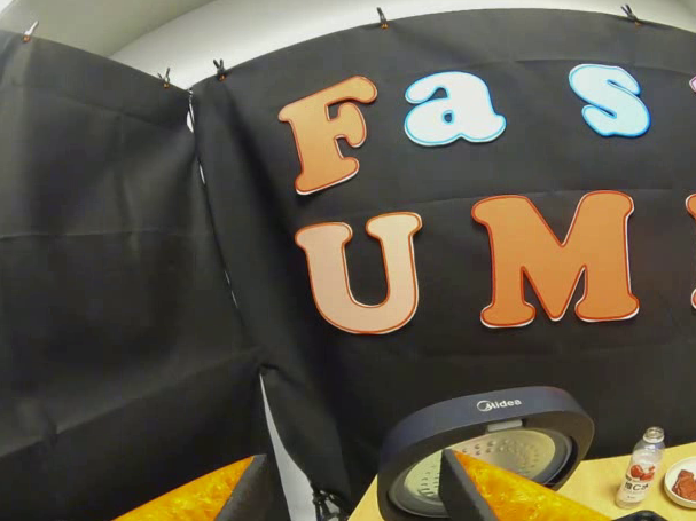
Q: How much larger is the depth of the surface at (331, 441) than that of the surface at (403, 341) (mm)?
A: About 225 millimeters.
Q: Camera distance of the surface at (323, 457) (mm)?
A: About 1065 millimeters.
Q: How far off is the surface at (370, 403) from whoever took this picture (mm)?
A: About 939 millimeters.
Q: Work out how far the surface at (503, 500) is from the camera's viewpoint. I need it in mm.
A: About 88 millimeters.
